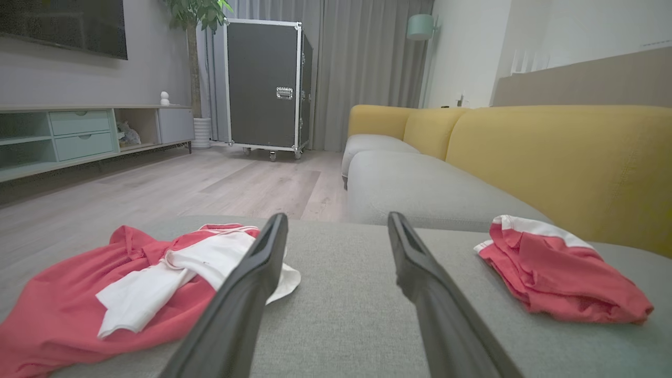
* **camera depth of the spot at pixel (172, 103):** 9.4 ft
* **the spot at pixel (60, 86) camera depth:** 5.5 ft
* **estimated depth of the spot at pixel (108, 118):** 5.7 ft
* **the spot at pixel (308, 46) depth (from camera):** 9.2 ft
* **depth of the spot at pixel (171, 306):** 0.8 ft
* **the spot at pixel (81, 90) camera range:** 6.0 ft
